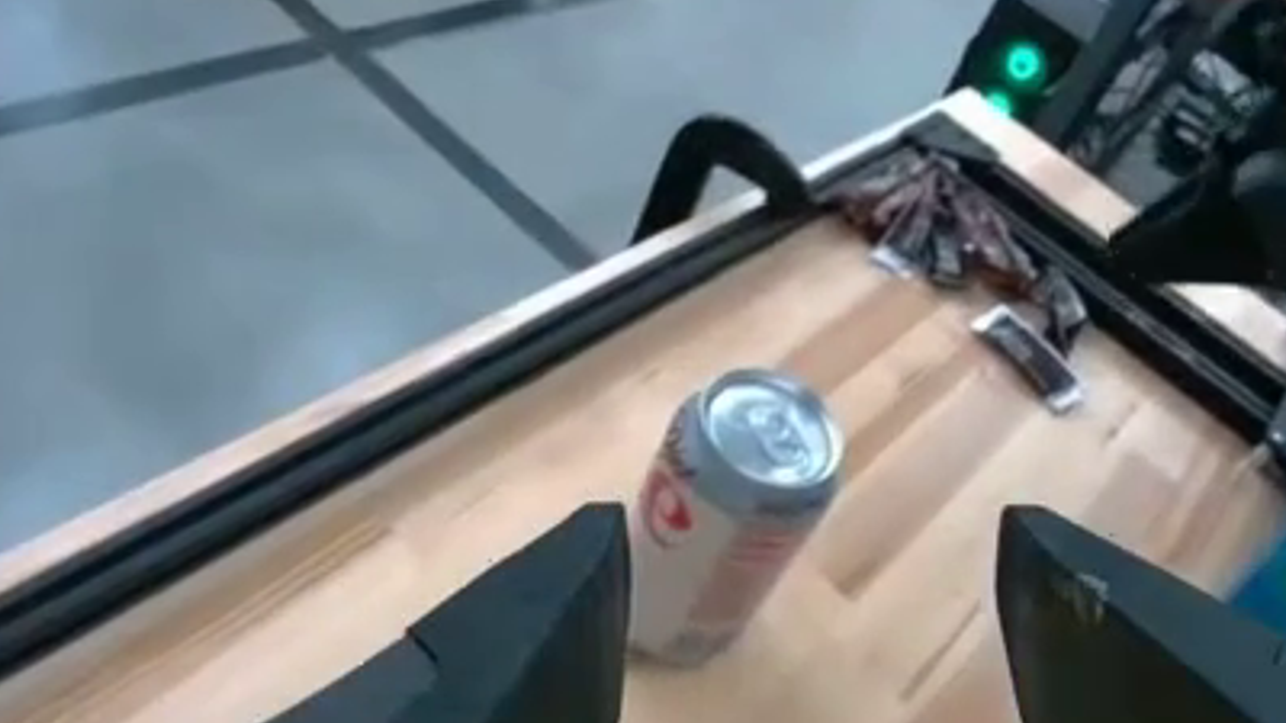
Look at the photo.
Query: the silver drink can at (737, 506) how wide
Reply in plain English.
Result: Just about 6.0 cm.
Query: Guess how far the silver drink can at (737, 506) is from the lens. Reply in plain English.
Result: Somewhere near 35.9 cm.
